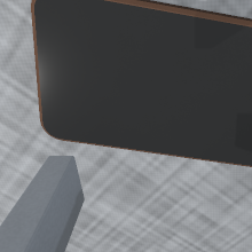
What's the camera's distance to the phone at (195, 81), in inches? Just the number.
6.0
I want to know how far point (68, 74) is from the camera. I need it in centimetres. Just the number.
16.2
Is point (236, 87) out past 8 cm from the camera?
yes
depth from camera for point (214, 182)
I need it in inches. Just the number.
7.5
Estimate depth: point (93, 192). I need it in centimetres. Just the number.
20.8
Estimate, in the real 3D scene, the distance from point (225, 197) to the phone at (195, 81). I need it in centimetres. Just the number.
8.1
